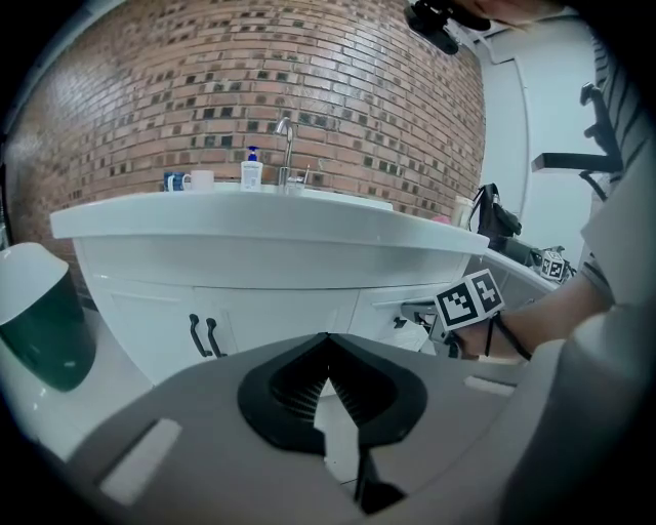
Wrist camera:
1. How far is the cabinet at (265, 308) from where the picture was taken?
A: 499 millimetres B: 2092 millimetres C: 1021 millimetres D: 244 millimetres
D
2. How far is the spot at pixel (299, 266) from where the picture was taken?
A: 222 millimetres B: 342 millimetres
A
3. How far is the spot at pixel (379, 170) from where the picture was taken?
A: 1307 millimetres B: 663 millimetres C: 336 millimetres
B
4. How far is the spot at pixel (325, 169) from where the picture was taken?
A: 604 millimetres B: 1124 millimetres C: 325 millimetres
A
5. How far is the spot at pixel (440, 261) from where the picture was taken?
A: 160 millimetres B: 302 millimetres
B
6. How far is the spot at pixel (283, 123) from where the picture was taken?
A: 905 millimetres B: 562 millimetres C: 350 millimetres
C
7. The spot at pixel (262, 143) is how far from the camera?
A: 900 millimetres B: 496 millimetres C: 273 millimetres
B
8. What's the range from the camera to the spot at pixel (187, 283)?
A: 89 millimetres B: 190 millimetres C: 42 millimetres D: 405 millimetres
B
